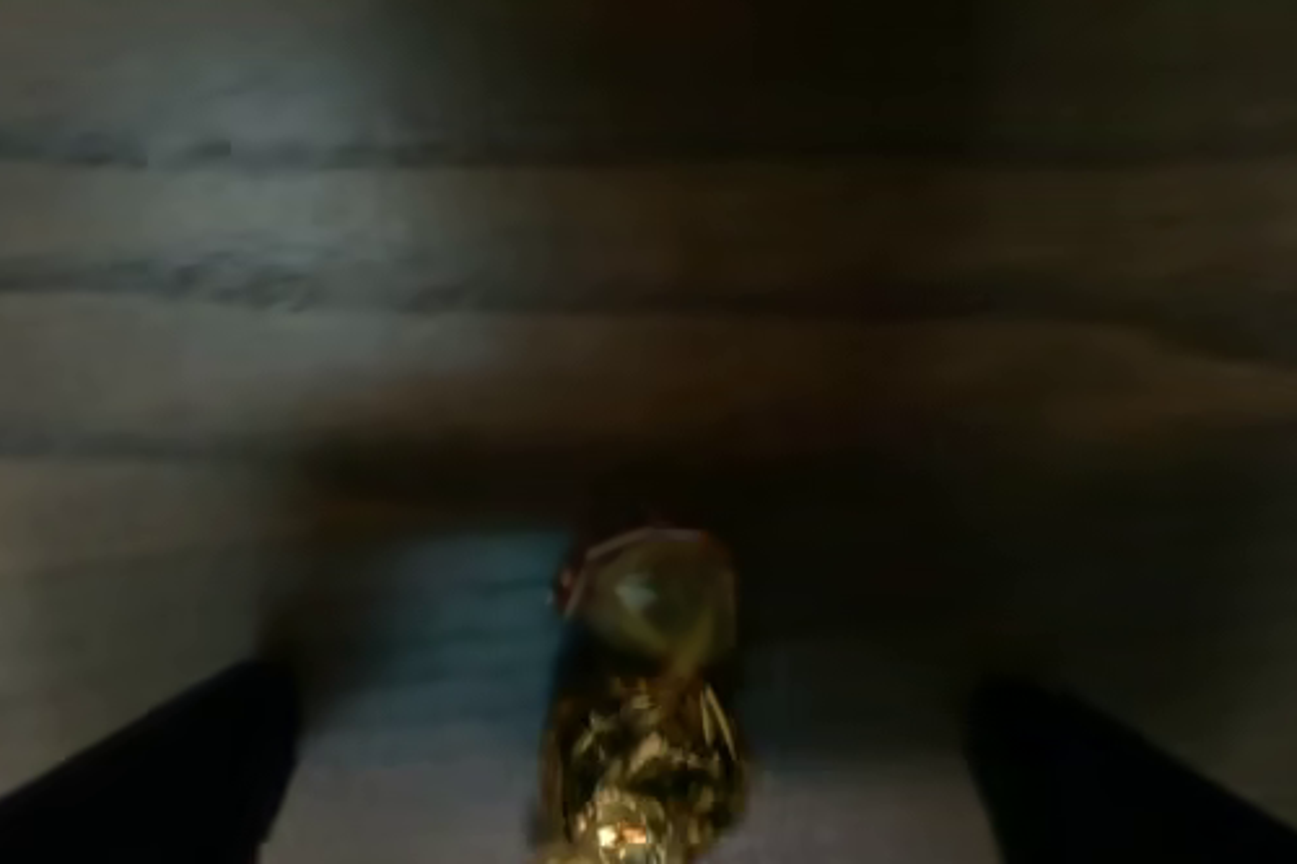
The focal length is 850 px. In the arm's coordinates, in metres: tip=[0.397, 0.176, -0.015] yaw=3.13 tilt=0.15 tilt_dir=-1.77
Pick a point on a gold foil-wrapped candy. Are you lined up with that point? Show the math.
Gold foil-wrapped candy: at (642, 761)
Going straight down, the gripper lands at: (643, 665)
Gap right in the picture ≈ 0.000 m
Gap up in the picture ≈ 0.000 m
Picture right, in the arm's axes = (cos(yaw), sin(yaw)) = (cos(3.13), sin(3.13)) = (-1.000, 0.012)
Picture up, in the arm's axes = (-sin(yaw), cos(yaw)) = (-0.012, -1.000)
Move = gap right · picture right + gap up · picture up = 0.000 · (-1.000, 0.012) + 0.000 · (-0.012, -1.000) = (0.000, 0.000) m
New position = tip + move = (0.397, 0.176) + (0.000, 0.000) = (0.397, 0.176) m
Length of the move = √(0.000² + 0.000²) = 0.000 m
Lined up (within 0.02 m)? 0.000 < 0.02, so yes
